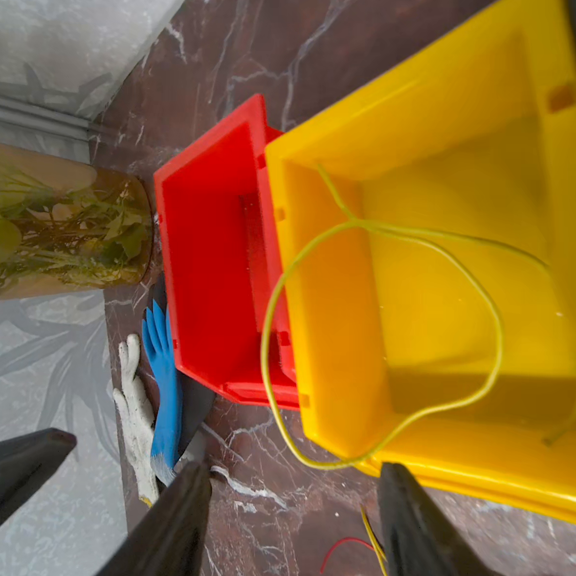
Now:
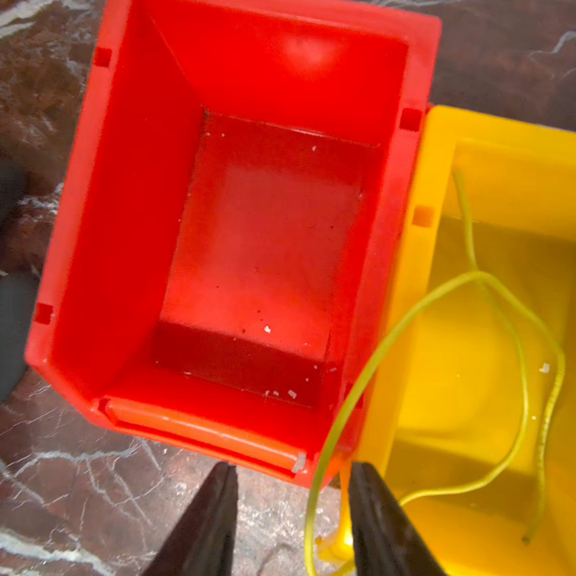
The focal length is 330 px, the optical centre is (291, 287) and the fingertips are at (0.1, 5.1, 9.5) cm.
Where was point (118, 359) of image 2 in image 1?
[232, 361]
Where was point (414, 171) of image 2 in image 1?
[270, 190]
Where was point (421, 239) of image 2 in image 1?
[284, 227]
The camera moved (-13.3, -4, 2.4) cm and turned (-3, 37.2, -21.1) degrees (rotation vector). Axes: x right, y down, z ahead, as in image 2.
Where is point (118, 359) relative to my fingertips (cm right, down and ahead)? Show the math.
In image 1: (232, 361)
Lens distortion: small
Corrected for the turn = (232, 361) rotated by (3, -37.2, 21.1) degrees = (-96, 282)
Disparity in x = -96 - 118 = -214 px
Pixels from centre = -96 - 291 = -387 px
Depth = (focal length * move right - pixels from centre * move ahead) / disparity = (330 * (-13.3) - (-387) * 2.4) / (-214) = (-4389 - (-928.8)) / (-214) = -3460.2 / (-214) = 16.2 cm
Right of the camera: about -8.5 cm
Down from the camera: about 3.3 cm
From the fingertips = (right, down, depth) - fingertips = (-8.5, 3.3, 16.2) - (0.1, 5.1, 9.5) = (-8.6, -1.8, 6.7) cm
Between the fingers? no
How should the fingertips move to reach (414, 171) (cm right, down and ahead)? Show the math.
In image 1: (270, 190)
Lens distortion: small
Corrected for the turn = (270, 190) rotated by (3, -37.2, 21.1) degrees = (69, 94)
Disparity in x = 69 - 414 = -345 px
Pixels from centre = 69 - 291 = -222 px
Depth = (focal length * move right - pixels from centre * move ahead) / disparity = (330 * (-13.3) - (-222) * 2.4) / (-345) = (-4389 - (-532.8)) / (-345) = -3856.2 / (-345) = 11.2 cm
Right of the camera: about 4.2 cm
Down from the camera: about -3.7 cm
From the fingertips = (right, down, depth) - fingertips = (4.2, -3.7, 11.2) - (0.1, 5.1, 9.5) = (4.1, -8.8, 1.7) cm
Between the fingers? no
